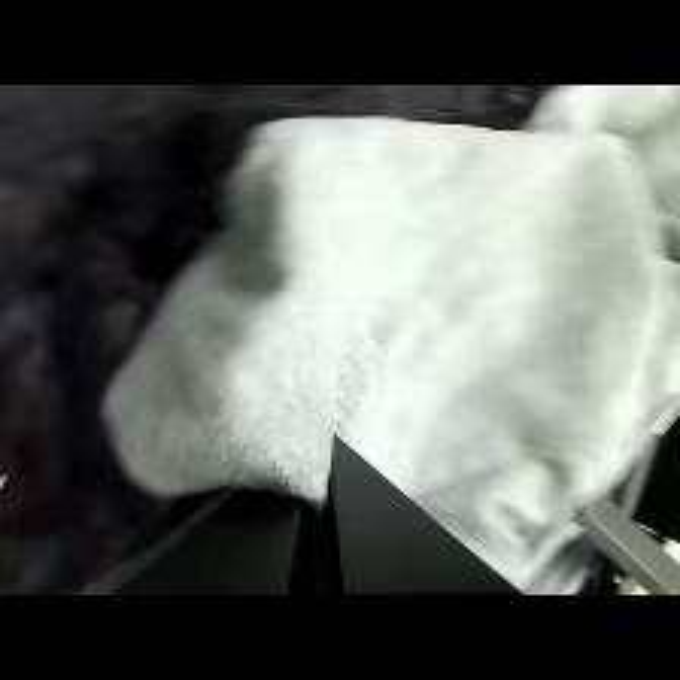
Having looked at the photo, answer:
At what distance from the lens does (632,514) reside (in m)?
0.679

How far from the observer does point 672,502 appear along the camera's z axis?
65.5 centimetres

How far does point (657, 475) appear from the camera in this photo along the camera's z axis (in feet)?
2.160

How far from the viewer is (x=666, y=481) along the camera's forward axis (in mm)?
654
